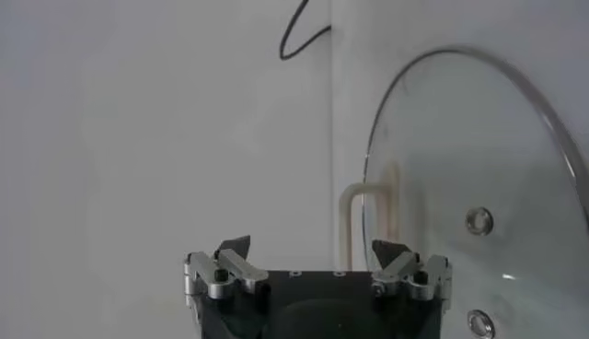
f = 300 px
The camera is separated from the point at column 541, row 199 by 132 millimetres.
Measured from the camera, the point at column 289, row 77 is 573 millimetres away.
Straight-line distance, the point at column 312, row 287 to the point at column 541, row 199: 113 millimetres.
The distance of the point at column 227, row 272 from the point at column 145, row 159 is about 459 millimetres.
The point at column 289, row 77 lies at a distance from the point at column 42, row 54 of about 429 millimetres.
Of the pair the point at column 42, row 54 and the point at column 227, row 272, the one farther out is the point at column 42, row 54.
